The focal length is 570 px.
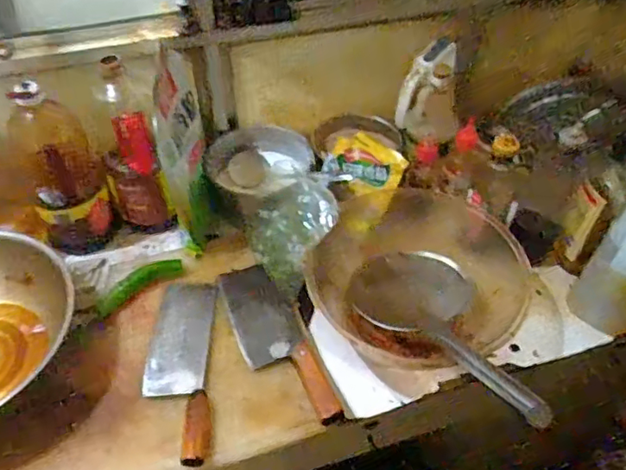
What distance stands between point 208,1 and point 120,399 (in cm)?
56.8

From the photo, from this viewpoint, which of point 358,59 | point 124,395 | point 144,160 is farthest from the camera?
point 358,59

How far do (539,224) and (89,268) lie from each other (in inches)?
27.63

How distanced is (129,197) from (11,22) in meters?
0.376

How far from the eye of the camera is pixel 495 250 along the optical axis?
2.708 feet

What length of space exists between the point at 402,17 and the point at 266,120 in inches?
11.12

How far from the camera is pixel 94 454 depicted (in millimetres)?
718

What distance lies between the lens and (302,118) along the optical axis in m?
1.023

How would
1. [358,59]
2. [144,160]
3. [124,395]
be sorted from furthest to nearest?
[358,59]
[144,160]
[124,395]

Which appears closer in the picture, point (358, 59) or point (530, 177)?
point (530, 177)

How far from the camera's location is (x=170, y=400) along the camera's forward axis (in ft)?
2.442

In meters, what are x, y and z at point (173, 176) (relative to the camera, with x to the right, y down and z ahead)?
(-0.199, -0.083, 0.810)

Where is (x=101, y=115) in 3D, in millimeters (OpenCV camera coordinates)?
(-308, -174, 822)

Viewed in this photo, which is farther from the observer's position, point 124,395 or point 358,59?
point 358,59

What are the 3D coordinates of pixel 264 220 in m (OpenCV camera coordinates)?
(-0.073, -0.021, 0.852)

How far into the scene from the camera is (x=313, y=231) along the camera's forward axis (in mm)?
779

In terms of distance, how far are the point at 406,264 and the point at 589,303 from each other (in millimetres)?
280

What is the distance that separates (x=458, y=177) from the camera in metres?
0.938

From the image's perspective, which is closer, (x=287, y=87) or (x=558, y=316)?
(x=558, y=316)

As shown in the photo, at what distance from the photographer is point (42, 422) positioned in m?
0.734

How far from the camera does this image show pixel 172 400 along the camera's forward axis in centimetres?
74.4

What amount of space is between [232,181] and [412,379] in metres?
0.464

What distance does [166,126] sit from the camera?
0.792 meters
